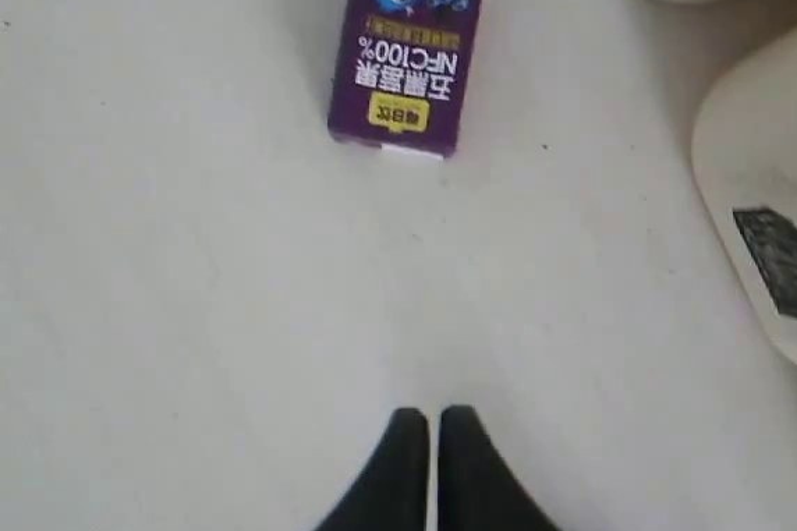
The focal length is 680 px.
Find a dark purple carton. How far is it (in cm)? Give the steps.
Location: (406, 53)
Edges: (341, 41), (470, 63)
Apparent span = √((470 − 341)² + (63 − 41)²) = 131 px
Real span ≈ 4.9 cm
Distance from the camera = focal length × real span ÷ apparent span = 680 × 4.9 ÷ 131 = 25.4 cm
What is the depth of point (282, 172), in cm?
28.7
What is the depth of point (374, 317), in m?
0.294
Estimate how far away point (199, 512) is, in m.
0.287
